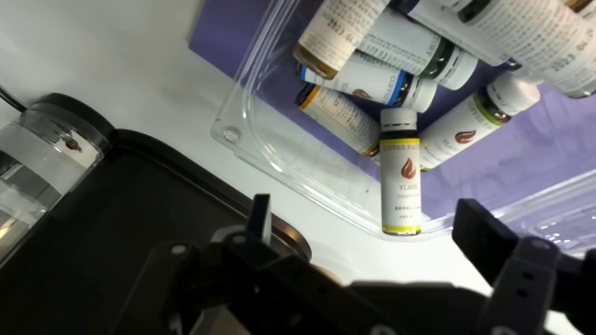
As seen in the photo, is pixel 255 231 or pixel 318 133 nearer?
pixel 255 231

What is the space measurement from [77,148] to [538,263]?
36.1 cm

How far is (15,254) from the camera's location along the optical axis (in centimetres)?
28.0

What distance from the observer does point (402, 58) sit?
0.172 meters

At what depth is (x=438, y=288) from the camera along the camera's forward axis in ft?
0.313

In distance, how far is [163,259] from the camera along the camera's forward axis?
4.00 inches

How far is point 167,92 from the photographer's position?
28.3 cm

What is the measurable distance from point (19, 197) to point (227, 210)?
0.179m

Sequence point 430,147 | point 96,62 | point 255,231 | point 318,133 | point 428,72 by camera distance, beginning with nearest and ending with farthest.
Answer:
1. point 255,231
2. point 428,72
3. point 430,147
4. point 318,133
5. point 96,62

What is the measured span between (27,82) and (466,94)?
38.5 cm

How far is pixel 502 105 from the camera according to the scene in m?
0.180

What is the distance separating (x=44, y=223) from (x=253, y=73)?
0.228 metres

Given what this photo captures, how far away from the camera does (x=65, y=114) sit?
321 millimetres

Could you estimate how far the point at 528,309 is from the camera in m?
0.078

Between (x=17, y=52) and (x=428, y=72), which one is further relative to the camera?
(x=17, y=52)

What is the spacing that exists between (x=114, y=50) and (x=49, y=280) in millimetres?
196

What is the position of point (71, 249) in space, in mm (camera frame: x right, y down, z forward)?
(-198, 70, 297)

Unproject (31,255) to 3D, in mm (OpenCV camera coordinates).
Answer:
(-223, 71, 284)

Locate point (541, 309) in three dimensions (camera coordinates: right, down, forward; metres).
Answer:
(0.055, 0.032, 0.078)

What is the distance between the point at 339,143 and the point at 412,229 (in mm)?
87

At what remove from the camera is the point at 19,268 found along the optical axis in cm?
27.8

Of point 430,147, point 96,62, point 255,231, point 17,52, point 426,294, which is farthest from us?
point 17,52

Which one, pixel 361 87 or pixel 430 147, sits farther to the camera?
pixel 430 147
